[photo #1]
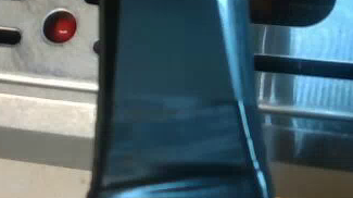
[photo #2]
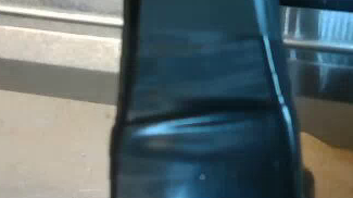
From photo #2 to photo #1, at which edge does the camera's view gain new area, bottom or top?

Top

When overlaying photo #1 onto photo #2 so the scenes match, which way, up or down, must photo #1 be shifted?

Up

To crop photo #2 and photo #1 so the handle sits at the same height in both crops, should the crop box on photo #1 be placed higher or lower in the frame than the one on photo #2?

Lower

